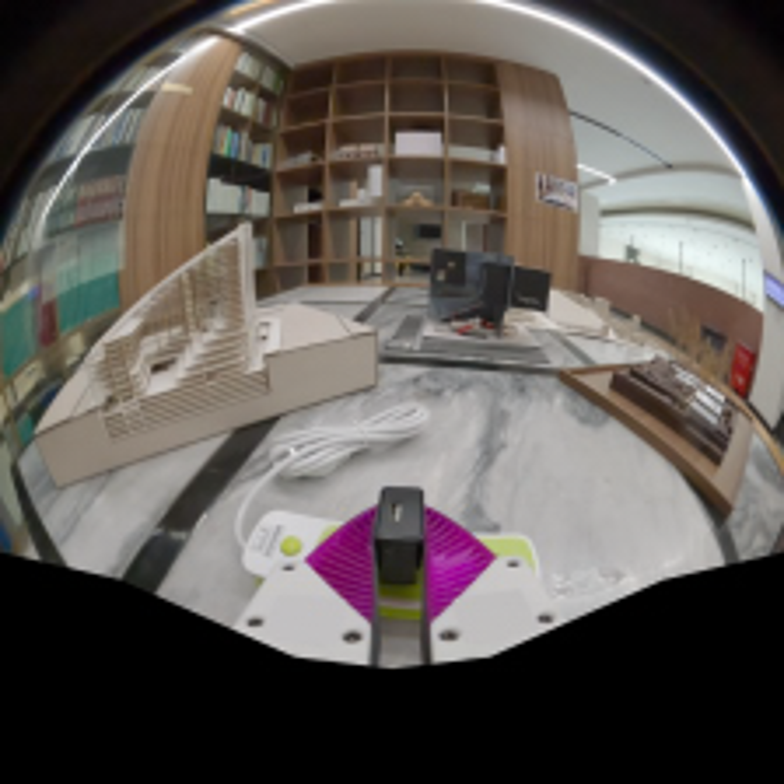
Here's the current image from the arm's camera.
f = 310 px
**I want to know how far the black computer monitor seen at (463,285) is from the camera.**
~779 mm

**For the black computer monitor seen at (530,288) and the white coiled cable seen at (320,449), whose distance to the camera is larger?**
the black computer monitor

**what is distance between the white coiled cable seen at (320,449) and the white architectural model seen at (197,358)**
~184 mm

